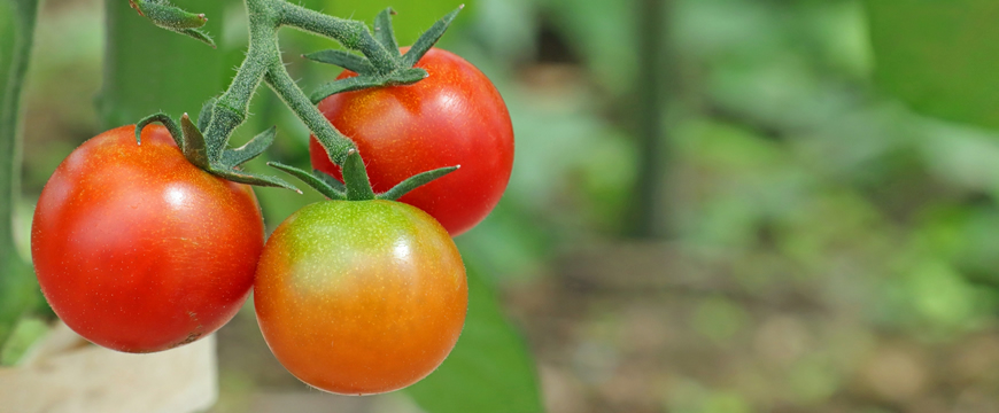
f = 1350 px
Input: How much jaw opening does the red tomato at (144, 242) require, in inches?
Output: About 1.2 in across.
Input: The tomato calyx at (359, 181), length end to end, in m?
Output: around 0.025 m
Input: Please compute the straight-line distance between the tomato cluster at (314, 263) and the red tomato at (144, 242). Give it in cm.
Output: I'd say 2.2 cm.
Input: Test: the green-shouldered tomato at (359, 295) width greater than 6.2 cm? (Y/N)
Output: N
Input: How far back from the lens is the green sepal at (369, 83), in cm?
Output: I'd say 19.1 cm.
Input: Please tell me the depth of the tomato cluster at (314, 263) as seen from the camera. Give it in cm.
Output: Looks like 17.4 cm.
